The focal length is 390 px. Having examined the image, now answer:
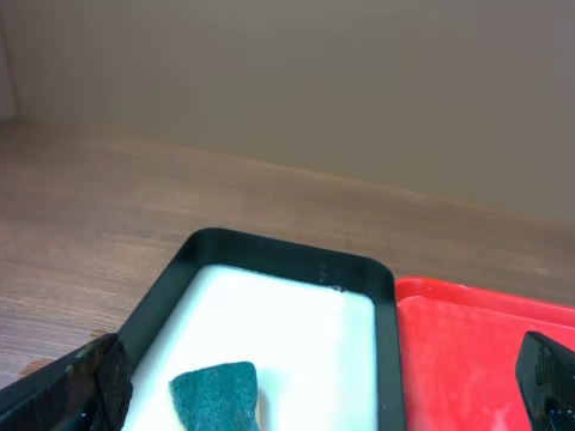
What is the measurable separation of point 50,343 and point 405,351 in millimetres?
273

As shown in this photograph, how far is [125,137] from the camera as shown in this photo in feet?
2.136

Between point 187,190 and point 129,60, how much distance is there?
23.1 centimetres

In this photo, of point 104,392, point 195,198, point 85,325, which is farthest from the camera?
point 195,198

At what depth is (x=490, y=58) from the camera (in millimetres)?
500

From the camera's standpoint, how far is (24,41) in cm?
60.6

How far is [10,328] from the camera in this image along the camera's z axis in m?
0.306

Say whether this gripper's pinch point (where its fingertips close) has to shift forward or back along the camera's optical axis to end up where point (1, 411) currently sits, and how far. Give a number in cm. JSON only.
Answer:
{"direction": "back", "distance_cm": 2.9}

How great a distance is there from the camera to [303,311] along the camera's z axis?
347 mm

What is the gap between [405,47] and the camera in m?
0.514

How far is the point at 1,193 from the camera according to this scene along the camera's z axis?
46.7 centimetres

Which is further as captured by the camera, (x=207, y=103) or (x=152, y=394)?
(x=207, y=103)

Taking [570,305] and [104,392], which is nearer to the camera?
[104,392]

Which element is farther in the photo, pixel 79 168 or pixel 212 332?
pixel 79 168

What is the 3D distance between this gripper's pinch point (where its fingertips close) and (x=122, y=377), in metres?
0.048

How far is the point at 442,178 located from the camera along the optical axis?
59.6cm

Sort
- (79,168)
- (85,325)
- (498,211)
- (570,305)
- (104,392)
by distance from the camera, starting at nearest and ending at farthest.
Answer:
(104,392)
(85,325)
(570,305)
(79,168)
(498,211)

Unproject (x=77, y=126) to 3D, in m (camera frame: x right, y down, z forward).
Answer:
(-0.339, -0.145, 0.662)

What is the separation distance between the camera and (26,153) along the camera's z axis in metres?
0.559

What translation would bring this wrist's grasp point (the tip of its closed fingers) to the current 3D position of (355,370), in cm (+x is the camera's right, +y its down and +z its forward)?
(4.5, 8.6, 20.2)

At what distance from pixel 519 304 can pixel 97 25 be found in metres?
0.651

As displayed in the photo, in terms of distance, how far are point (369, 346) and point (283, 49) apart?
416mm

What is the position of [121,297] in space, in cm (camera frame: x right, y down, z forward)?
(-14.0, 7.0, 34.5)

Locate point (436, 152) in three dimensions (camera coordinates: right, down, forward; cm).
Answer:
(22.9, -9.7, 57.7)

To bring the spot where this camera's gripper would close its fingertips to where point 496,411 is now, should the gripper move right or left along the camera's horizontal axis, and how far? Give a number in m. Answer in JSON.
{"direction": "right", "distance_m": 0.150}

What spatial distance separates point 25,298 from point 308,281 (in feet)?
0.776

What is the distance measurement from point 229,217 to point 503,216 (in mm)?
414
